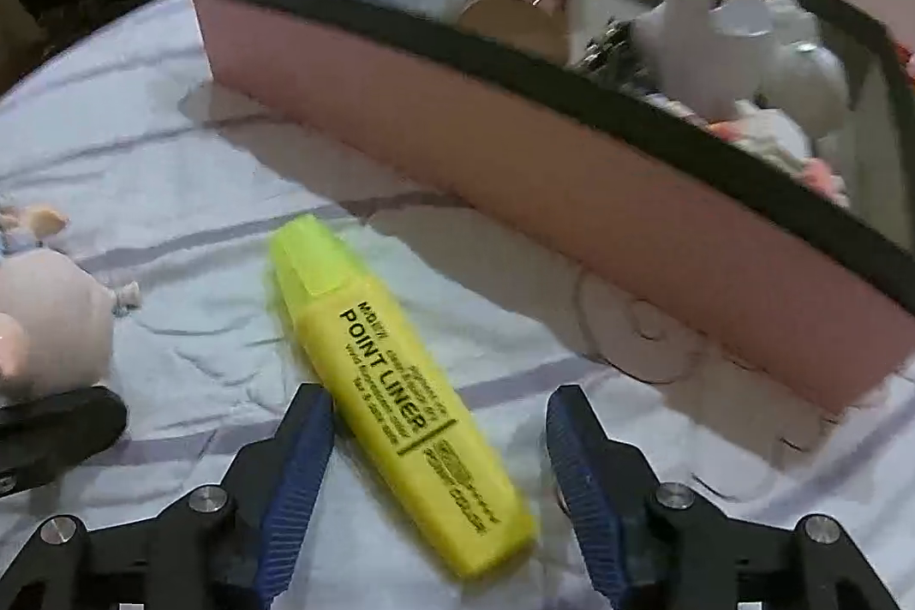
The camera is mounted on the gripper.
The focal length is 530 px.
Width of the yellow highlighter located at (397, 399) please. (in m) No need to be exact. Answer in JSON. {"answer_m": 0.02}
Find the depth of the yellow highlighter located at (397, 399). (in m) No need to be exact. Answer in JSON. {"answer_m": 0.11}
